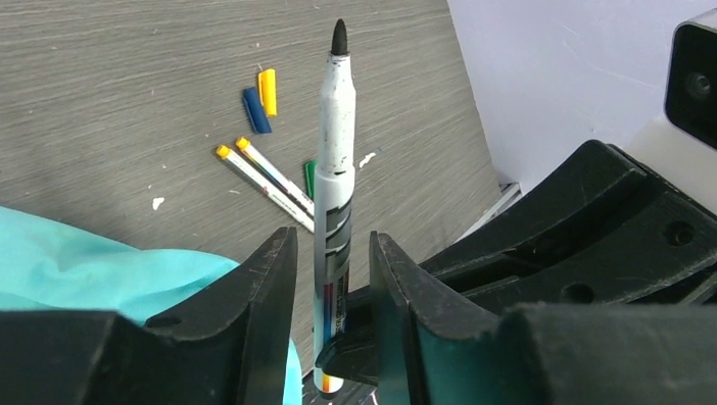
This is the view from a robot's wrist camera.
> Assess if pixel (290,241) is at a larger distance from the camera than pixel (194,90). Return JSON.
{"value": false}
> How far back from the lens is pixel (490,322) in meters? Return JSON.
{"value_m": 0.074}
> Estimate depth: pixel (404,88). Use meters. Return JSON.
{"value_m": 0.548}
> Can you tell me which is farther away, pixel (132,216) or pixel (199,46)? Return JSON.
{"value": "pixel (199,46)"}
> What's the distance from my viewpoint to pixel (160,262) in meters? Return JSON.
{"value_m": 0.282}
